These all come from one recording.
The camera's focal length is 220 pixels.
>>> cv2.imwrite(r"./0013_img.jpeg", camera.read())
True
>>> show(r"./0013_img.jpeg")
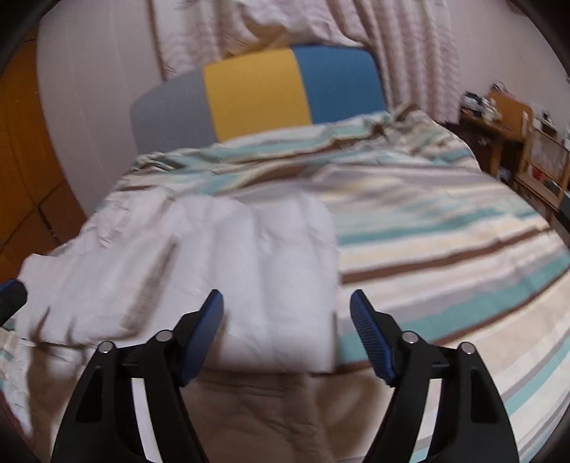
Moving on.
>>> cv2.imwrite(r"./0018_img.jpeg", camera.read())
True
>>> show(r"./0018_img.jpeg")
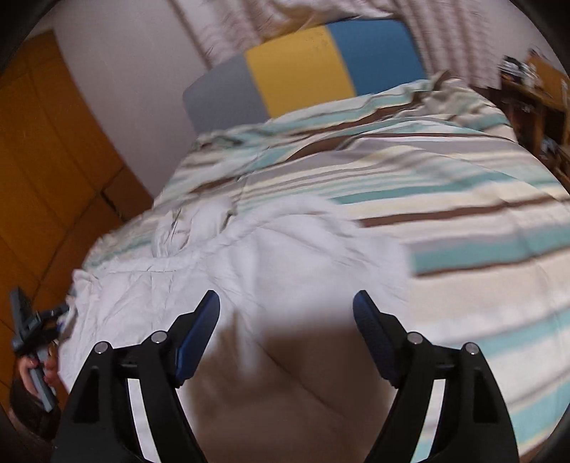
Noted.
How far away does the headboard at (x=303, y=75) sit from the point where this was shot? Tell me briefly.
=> Estimated at 72.0 cm.
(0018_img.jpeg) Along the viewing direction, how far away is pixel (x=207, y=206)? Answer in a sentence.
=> It's 39.6 cm away.
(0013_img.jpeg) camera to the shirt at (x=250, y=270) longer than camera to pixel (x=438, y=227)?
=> No
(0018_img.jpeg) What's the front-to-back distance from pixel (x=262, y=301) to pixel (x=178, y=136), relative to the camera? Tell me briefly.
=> Looks like 104.5 cm.
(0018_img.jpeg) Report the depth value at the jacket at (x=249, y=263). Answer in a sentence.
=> It's roughly 25.5 cm from the lens.
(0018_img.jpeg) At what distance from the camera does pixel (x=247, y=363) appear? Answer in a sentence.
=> I'd say 17.6 cm.
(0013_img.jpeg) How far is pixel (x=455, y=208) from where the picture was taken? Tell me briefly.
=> Depth: 22.3 cm.
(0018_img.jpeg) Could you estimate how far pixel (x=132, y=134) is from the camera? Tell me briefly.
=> 122.2 cm.
